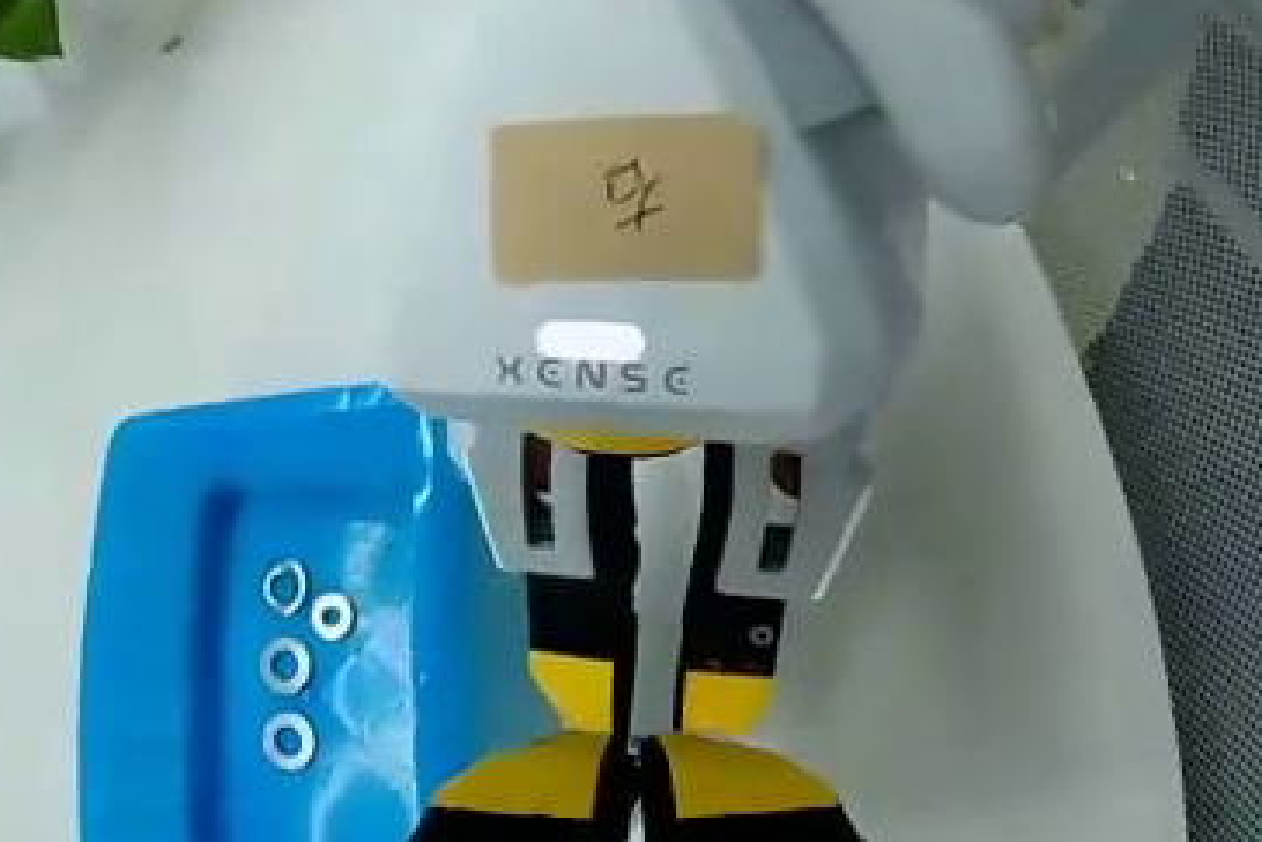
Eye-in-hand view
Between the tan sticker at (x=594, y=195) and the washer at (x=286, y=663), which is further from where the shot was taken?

That's the washer.

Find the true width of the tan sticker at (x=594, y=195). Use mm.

Just about 15 millimeters.

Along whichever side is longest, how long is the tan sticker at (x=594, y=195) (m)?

Around 0.025 meters, longest side.

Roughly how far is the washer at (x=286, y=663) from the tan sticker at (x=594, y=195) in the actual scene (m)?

About 0.215 meters.

